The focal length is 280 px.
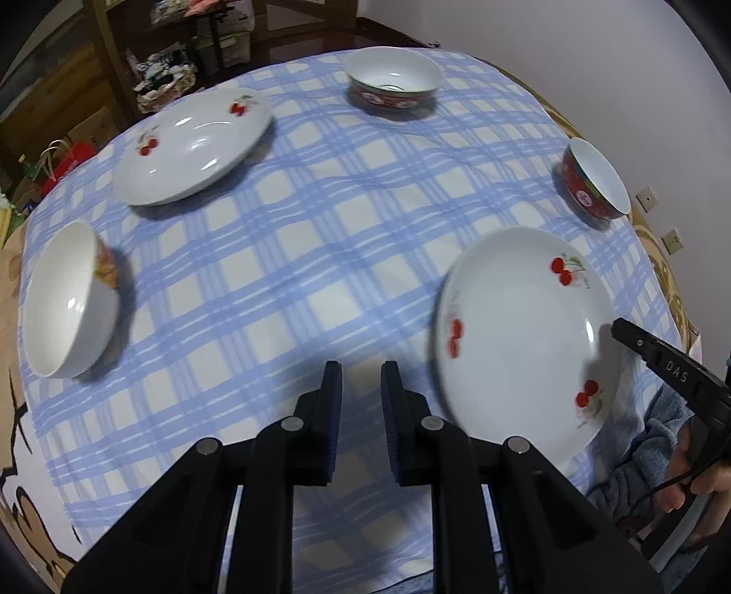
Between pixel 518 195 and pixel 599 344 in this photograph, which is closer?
pixel 599 344

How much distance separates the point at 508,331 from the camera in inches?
7.82

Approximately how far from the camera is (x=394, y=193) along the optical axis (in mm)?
225

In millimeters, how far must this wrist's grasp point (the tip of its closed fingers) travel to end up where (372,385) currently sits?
57

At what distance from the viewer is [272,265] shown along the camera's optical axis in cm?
20.1

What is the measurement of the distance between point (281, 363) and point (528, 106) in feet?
1.67

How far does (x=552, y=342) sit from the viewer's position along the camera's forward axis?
20.0cm

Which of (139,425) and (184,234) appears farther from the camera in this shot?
(184,234)

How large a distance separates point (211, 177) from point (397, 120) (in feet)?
0.68

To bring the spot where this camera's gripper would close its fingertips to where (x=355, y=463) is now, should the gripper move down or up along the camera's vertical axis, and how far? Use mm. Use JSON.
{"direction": "down", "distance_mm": 75}

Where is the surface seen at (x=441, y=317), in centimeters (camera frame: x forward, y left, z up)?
(17.0, -4.9, -1.2)

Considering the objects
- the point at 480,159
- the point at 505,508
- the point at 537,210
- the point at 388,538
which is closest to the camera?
the point at 505,508

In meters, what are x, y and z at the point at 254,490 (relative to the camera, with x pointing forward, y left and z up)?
(0.047, 0.023, -0.042)

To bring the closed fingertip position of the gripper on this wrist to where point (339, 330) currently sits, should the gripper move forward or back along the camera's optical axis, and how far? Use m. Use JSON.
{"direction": "forward", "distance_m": 0.061}

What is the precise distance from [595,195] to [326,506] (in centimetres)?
37.5

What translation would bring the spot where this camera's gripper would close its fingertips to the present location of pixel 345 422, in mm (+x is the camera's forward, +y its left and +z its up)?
(42, 11, -47)

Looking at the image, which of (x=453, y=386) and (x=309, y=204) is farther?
(x=309, y=204)

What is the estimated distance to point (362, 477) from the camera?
0.16m

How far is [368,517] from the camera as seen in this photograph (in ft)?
0.50

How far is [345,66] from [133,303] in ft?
1.04

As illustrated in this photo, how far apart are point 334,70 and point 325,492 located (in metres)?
0.47

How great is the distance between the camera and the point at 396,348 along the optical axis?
19.1 centimetres

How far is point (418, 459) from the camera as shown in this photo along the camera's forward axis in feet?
0.20

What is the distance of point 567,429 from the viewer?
165 millimetres

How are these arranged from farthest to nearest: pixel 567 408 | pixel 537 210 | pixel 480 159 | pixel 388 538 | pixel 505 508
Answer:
1. pixel 480 159
2. pixel 537 210
3. pixel 567 408
4. pixel 388 538
5. pixel 505 508

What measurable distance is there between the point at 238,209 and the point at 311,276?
3.54 inches

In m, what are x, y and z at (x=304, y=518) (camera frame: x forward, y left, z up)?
(0.146, 0.039, -0.151)
